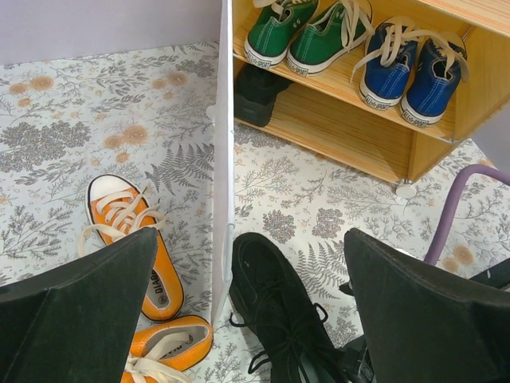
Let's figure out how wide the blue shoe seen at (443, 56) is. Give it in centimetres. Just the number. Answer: 6.0
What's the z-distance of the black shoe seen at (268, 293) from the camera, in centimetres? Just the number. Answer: 40.8
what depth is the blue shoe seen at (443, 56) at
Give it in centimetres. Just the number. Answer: 45.7
